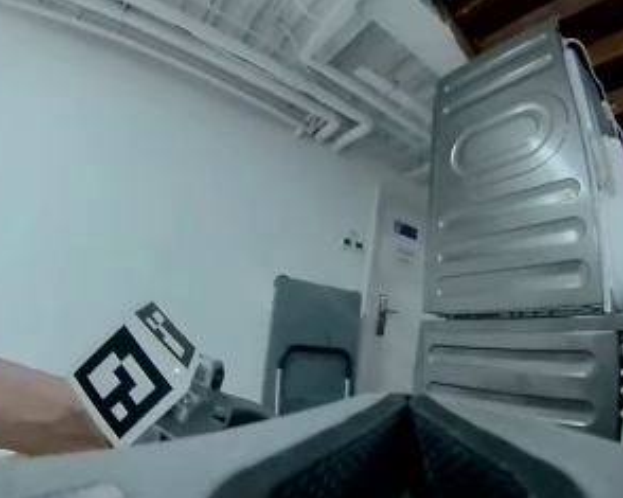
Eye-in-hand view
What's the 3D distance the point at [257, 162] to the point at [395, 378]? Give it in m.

Around 2.05 meters, point to point.

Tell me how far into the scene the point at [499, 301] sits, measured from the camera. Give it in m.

0.62 meters from the camera.

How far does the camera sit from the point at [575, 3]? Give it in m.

I'd say 0.90 meters.

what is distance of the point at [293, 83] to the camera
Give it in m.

The camera is 2.01 meters from the point at [293, 83].

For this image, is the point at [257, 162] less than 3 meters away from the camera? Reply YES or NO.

YES

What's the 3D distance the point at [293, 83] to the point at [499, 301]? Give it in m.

Somewhere around 1.92 meters.

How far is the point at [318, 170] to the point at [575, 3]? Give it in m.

The distance is about 2.08 meters.

